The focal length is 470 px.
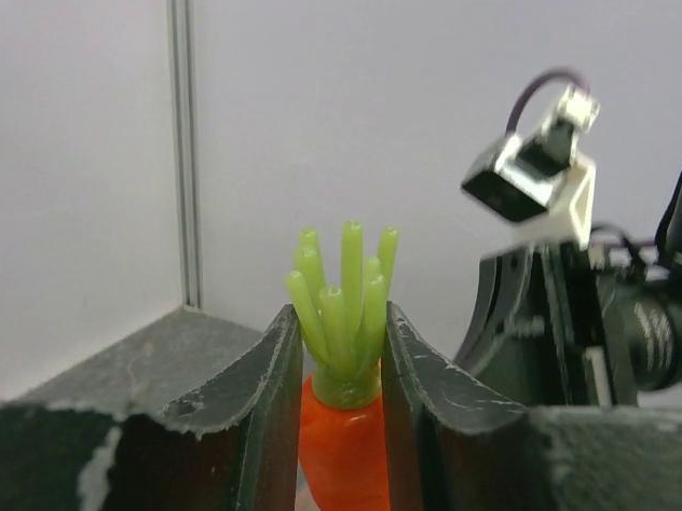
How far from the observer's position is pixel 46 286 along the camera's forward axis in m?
0.666

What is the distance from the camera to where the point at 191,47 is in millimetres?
773

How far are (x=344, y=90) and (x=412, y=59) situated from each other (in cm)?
10.7

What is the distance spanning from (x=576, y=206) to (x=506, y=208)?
0.116 feet

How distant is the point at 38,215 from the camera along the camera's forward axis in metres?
0.635

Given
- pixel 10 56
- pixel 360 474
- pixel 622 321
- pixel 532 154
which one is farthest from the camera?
pixel 10 56

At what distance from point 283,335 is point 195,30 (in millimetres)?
782

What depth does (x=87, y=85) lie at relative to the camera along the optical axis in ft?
2.166

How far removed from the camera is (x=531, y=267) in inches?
8.21

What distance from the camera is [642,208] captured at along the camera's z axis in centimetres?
56.3

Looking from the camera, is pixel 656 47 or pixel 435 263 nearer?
pixel 656 47

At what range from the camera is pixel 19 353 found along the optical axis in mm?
648

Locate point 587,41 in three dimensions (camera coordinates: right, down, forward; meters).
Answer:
(0.289, -0.251, 0.537)

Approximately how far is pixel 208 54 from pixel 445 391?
0.799 metres

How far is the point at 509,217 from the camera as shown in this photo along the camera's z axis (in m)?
0.250

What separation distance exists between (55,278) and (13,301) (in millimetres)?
61

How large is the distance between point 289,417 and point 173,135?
0.814 metres

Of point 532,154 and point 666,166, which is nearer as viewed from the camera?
point 532,154

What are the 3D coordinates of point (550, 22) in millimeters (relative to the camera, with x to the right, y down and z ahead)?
(249, -277, 546)

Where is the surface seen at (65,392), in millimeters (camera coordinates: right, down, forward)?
(-382, 191, 647)

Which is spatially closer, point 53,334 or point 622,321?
point 622,321

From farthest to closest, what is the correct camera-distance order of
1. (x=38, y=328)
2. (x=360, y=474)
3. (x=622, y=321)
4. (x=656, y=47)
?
(x=38, y=328) → (x=656, y=47) → (x=622, y=321) → (x=360, y=474)

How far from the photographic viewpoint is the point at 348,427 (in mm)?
136
